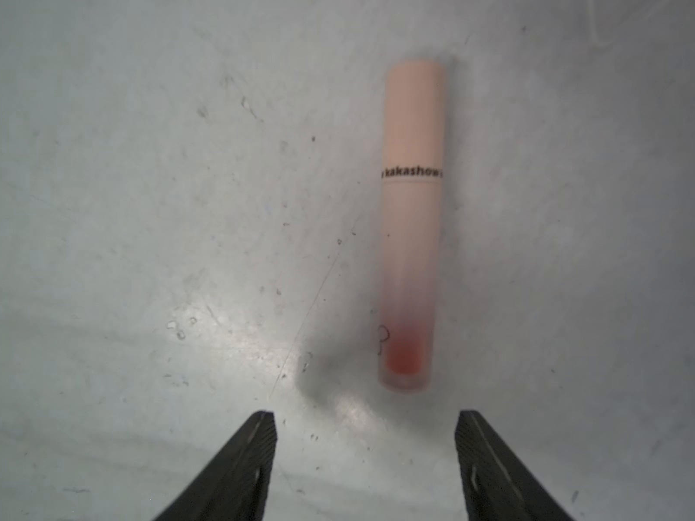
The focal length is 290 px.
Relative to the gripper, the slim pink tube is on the right.
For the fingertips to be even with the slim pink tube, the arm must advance 0.03 m.
